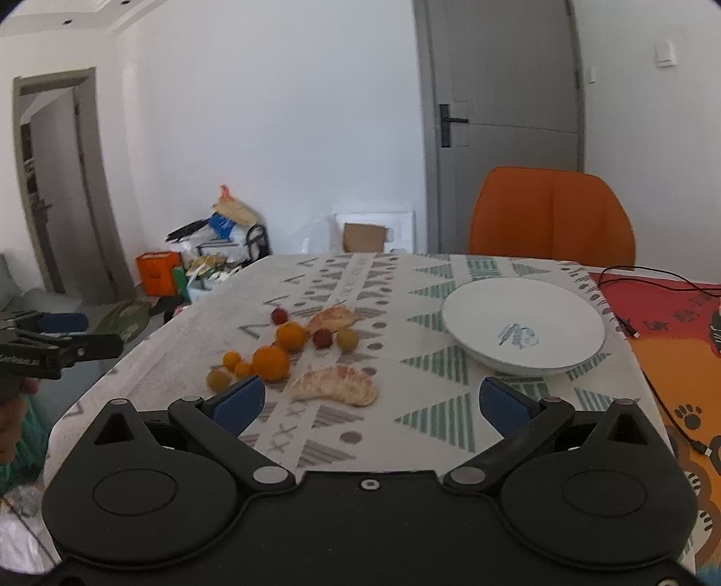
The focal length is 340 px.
- Is the surface at (239, 307) in front of the empty white bowl at (523, 331), as seen from the camera?
- No
- Is the surface at (557, 100) in front of the surface at (273, 190), as seen from the camera?
- Yes
- Is the surface at (113, 109) in front of the surface at (106, 292), as seen from the camera?
- Yes
- At what distance from the camera does the surface at (367, 49) appear? Round it.
- 1.4 meters
- Tell me the distance between the camera and the surface at (244, 55). Round it.
- 1.5 meters
- Please estimate how far the surface at (557, 100) lies from the empty white bowl at (523, 331). Round it.
- 1.6 meters
